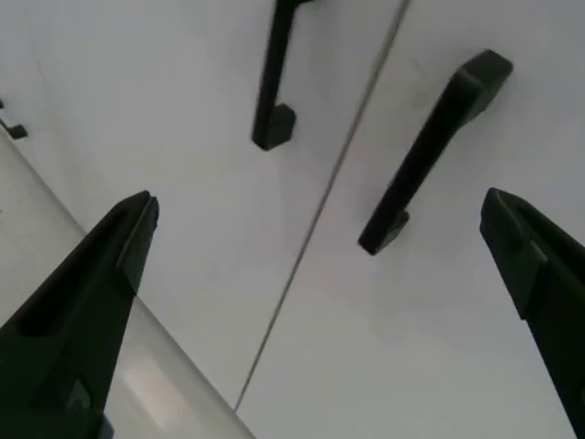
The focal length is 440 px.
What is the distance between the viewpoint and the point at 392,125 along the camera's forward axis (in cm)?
19.8

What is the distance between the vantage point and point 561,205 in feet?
0.522

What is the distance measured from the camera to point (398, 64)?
0.595ft

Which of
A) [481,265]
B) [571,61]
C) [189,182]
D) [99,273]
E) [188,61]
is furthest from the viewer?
[189,182]

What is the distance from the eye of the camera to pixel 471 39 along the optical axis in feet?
0.512

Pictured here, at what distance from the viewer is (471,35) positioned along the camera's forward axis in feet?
0.509

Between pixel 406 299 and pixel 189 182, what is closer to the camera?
pixel 406 299

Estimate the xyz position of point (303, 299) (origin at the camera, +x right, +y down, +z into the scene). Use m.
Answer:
(0.008, 0.062, 0.333)

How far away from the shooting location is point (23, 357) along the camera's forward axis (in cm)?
7.3

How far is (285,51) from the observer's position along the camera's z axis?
190 millimetres

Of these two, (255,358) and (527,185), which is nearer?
(527,185)

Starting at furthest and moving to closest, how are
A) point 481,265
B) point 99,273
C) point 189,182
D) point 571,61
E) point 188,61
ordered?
1. point 189,182
2. point 188,61
3. point 481,265
4. point 571,61
5. point 99,273

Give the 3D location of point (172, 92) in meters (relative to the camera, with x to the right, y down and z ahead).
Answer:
(-0.092, -0.096, 0.326)

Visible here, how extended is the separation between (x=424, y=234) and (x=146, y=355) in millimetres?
626

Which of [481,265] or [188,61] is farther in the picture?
[188,61]

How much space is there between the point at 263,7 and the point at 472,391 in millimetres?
235

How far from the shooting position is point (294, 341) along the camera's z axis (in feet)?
1.236

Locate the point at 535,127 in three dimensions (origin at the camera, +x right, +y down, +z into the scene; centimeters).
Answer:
(8.6, -3.3, 15.4)

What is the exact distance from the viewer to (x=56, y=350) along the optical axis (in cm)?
7.5

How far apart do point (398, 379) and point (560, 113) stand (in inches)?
7.93

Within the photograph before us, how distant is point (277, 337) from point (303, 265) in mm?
117

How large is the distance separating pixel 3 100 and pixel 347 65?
71.8 cm

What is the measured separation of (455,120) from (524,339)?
11.7 centimetres
